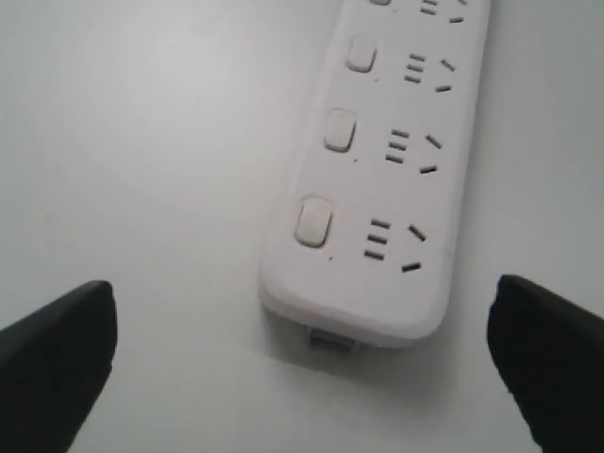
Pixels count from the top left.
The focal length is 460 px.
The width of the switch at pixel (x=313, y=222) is 1.1 cm.
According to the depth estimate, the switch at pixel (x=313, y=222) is 16.8 cm from the camera.
